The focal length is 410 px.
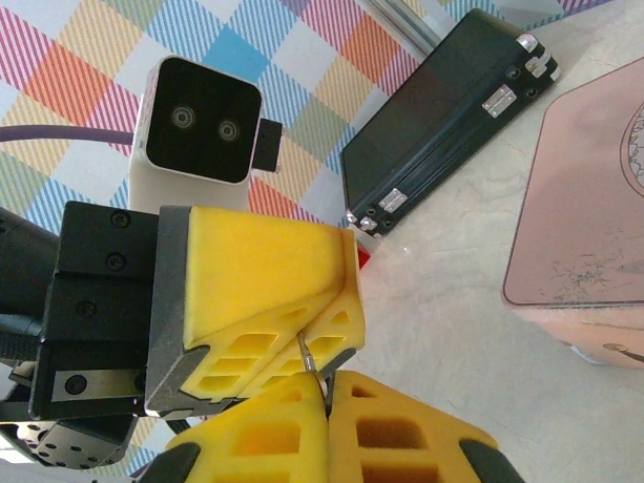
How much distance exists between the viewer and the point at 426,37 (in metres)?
0.74

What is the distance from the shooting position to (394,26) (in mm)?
734

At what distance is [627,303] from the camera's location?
192mm

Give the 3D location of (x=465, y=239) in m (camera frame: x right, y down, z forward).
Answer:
(0.154, -0.002, 0.441)

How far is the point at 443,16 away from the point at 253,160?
64.6 cm

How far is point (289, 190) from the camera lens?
2.416ft

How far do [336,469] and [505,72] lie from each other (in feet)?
1.59

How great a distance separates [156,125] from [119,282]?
5.9 centimetres

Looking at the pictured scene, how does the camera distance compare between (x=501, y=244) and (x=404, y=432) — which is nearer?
(x=404, y=432)

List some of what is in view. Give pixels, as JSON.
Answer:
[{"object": "key", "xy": [310, 361]}]

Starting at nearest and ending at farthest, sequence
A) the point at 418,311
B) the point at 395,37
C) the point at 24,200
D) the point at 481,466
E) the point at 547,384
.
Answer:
the point at 481,466 < the point at 547,384 < the point at 418,311 < the point at 24,200 < the point at 395,37

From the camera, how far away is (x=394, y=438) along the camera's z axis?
73mm

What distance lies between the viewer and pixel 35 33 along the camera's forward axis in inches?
22.81

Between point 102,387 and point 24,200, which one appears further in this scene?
point 24,200

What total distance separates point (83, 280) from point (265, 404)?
88mm

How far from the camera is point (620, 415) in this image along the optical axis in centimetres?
24.5

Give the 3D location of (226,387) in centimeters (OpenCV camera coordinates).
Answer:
(-2.7, 4.1, 11.5)

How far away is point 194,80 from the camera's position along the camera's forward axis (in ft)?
0.51
